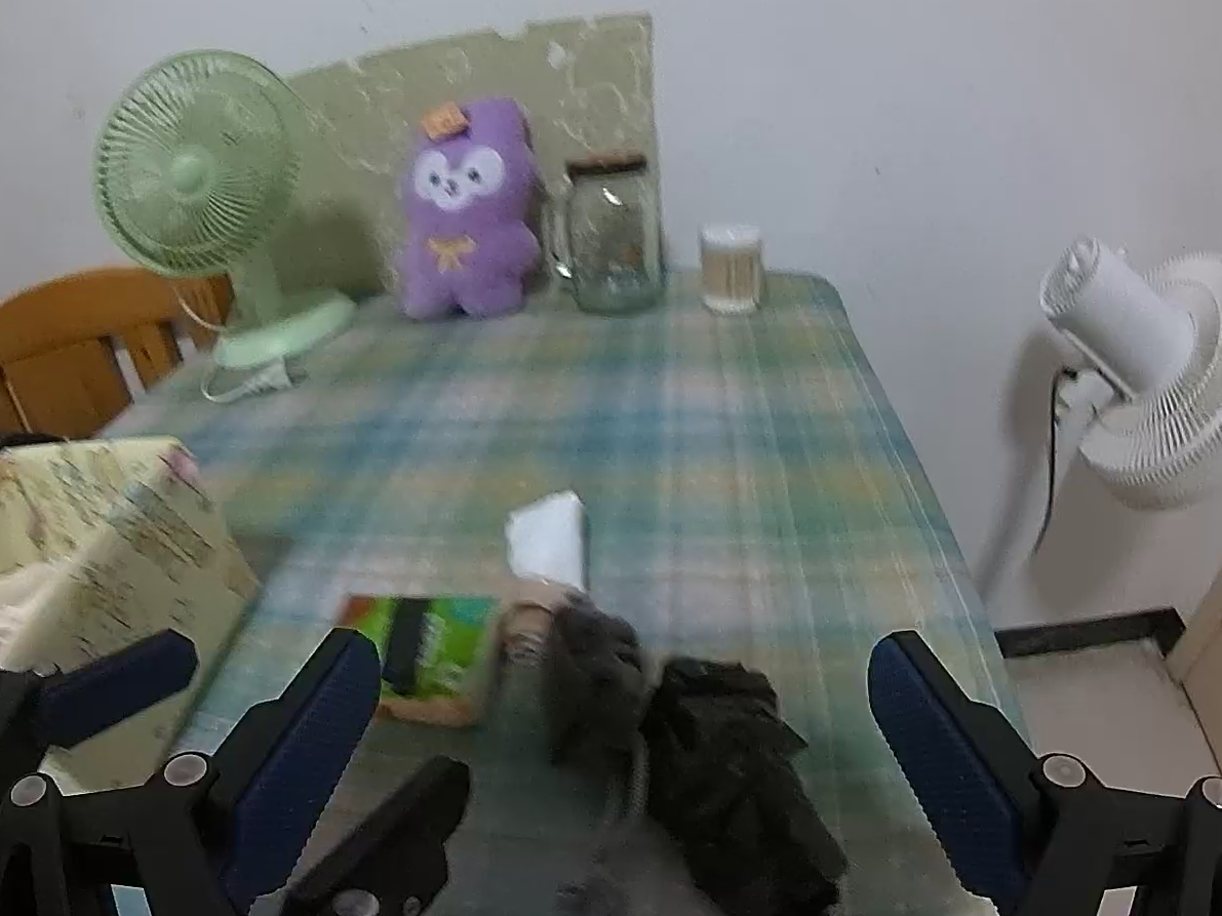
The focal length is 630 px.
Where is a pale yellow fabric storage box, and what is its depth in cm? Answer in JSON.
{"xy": [146, 550], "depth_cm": 21.1}
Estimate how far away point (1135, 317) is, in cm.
42.8
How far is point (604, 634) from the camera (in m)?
0.197
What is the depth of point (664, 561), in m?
0.301
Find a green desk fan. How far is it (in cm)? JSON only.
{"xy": [197, 156], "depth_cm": 40.6}
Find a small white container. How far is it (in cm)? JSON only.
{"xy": [733, 248], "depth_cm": 51.9}
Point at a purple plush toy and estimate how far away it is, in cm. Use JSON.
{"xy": [465, 189], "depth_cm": 54.1}
